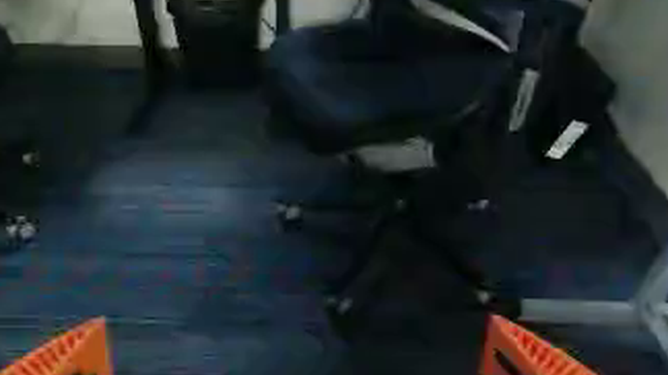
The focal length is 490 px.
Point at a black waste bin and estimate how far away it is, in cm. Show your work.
Pixel: (217, 9)
Edge pixels: (176, 31), (258, 31)
Size in pixels = 258 − 176 = 82 px
Real size ≈ 32.3 cm
Depth = focal length × real size ÷ size in pixels = 490 × 32.3 ÷ 82 = 193.0 cm
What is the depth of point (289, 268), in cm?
133.4
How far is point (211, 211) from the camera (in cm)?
151.4
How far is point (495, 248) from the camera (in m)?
1.412
